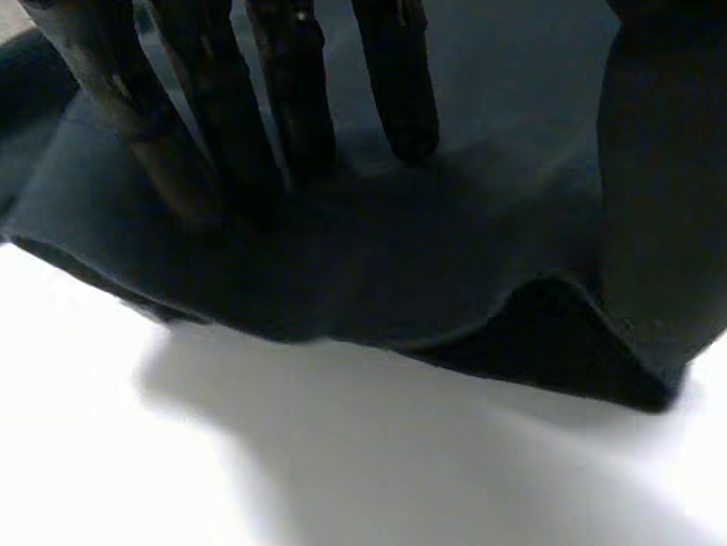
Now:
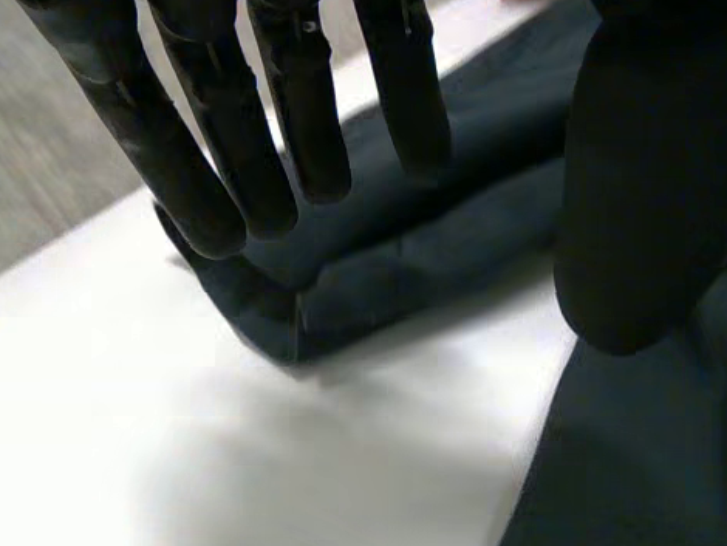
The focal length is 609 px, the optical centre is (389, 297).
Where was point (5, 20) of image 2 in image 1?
out of view
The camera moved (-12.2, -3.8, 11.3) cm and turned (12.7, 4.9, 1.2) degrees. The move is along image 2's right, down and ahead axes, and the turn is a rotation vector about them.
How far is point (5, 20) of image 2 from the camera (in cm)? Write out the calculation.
In image 1: out of view, so can't triangulate
Estimated depth: about 50.6 cm
